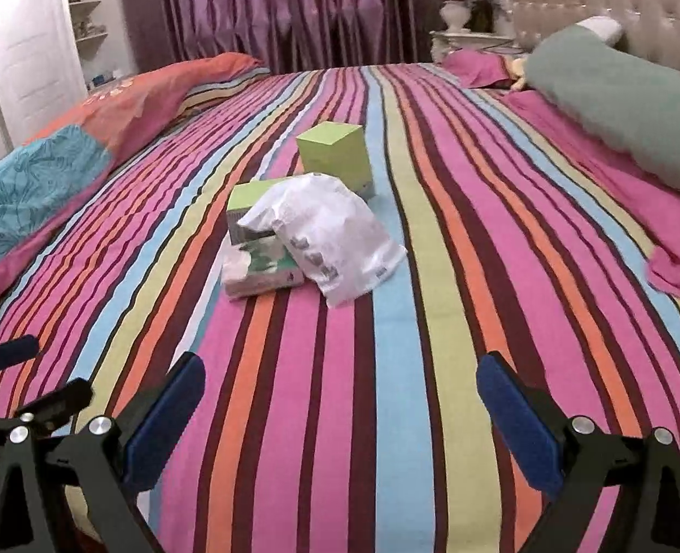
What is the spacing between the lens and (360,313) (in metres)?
0.253

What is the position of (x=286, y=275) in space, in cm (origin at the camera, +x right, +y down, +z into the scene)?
(-4.4, 0.0, 27.3)

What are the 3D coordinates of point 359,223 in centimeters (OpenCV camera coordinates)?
(1.5, -4.2, 26.5)

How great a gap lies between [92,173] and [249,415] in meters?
0.656

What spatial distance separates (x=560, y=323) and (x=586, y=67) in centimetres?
53.5

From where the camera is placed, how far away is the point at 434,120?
57.2 cm

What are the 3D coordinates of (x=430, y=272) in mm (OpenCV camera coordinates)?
(76, -3, 276)

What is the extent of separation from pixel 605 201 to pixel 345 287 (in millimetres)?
356

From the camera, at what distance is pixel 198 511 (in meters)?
0.153

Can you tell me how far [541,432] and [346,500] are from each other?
130 millimetres

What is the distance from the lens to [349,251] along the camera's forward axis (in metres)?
0.260

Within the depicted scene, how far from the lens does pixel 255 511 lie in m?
0.153

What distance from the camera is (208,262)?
1.061 ft

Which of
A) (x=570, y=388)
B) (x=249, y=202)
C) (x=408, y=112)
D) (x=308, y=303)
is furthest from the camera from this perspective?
(x=408, y=112)

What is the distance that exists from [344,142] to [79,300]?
1.139 feet

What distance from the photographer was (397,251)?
29.4cm

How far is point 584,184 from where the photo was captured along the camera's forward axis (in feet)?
1.186

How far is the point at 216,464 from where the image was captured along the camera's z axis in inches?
6.83

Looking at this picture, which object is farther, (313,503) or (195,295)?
(195,295)

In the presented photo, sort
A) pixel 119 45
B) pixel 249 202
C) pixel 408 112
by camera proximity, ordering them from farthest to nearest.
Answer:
pixel 119 45 → pixel 408 112 → pixel 249 202

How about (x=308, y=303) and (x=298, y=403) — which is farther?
(x=308, y=303)

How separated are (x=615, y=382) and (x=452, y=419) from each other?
0.127 metres
